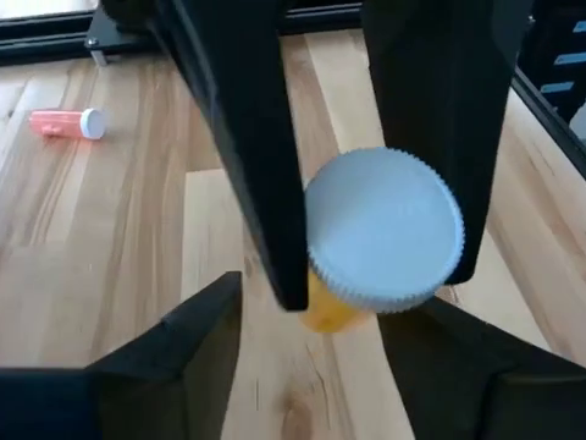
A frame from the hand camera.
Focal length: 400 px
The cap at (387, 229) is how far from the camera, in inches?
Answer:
Somewhere near 2.6 in.
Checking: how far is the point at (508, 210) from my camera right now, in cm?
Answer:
Around 29.6 cm.
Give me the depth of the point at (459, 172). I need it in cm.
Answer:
8.2 cm, roughly.
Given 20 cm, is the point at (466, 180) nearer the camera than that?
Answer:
Yes
